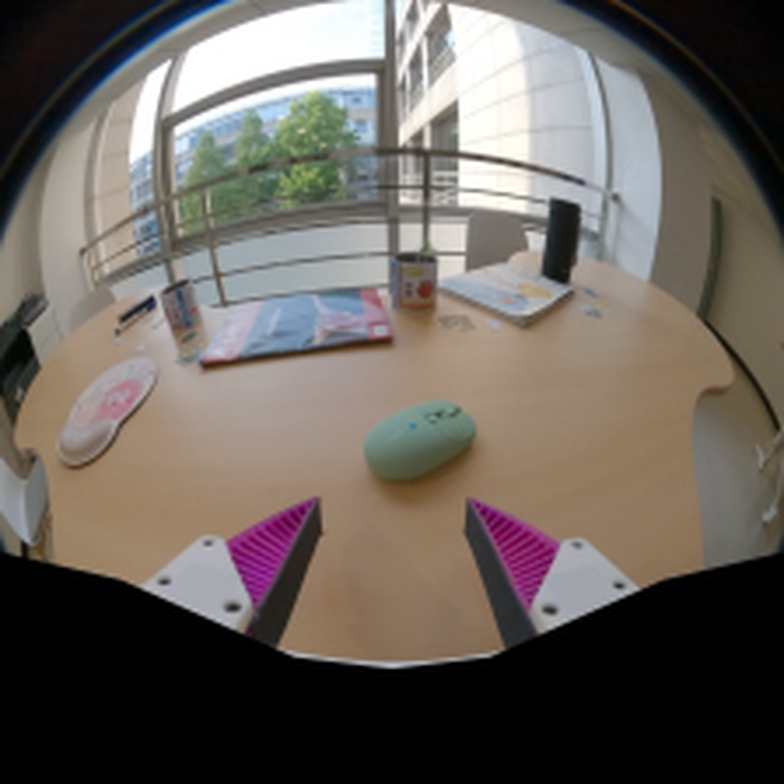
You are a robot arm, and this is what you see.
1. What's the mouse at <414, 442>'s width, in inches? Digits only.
2.1
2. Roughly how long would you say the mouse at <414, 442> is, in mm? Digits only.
91
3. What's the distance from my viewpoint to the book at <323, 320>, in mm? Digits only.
448
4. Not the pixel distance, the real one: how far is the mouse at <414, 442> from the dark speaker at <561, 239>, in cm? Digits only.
64.1
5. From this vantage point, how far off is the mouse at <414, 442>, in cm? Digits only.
23.2
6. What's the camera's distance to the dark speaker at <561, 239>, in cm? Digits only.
57.0
